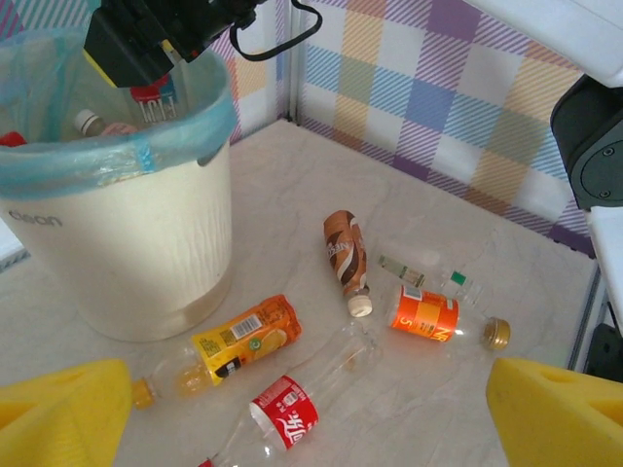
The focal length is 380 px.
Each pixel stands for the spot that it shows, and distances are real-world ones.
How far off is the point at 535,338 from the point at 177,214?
19.70 inches

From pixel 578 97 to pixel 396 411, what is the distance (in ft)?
1.199

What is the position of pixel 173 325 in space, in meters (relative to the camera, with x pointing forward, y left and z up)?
(0.484, 0.168, -0.115)

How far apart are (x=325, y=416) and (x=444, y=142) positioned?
59.0 centimetres

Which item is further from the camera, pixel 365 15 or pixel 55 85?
pixel 365 15

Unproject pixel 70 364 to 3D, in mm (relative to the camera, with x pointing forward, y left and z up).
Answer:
(467, 291, -160)

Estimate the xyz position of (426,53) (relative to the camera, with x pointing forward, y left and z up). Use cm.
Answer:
(71.2, -22.7, 33.9)

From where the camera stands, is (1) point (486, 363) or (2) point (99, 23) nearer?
(2) point (99, 23)

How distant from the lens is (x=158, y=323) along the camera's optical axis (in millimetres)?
467

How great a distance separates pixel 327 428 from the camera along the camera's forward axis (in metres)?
0.430

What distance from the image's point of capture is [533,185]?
71.7 centimetres

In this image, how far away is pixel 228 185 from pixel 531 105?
0.545 m

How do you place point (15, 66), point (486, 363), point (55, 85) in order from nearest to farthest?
point (15, 66), point (55, 85), point (486, 363)

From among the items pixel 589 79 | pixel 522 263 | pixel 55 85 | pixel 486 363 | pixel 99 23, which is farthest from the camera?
pixel 522 263

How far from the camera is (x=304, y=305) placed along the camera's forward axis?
54.7cm

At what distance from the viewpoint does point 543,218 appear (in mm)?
737

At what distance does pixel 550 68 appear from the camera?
0.605 m

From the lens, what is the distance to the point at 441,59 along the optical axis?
27.61 inches

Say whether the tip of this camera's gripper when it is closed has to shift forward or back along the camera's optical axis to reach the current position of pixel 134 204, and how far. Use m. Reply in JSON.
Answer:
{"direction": "forward", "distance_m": 0.229}

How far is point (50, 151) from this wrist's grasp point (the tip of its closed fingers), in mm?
273

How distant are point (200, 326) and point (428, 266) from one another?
1.090ft

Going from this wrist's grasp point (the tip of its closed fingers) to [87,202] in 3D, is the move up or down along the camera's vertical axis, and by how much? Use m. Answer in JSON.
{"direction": "up", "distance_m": 0.060}

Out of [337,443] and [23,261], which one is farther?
[23,261]

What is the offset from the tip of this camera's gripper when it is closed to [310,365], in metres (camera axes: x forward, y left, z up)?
(0.382, -0.004, -0.127)

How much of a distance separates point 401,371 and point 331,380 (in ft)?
0.300

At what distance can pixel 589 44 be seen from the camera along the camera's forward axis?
0.238 meters

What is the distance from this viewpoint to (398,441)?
423 millimetres
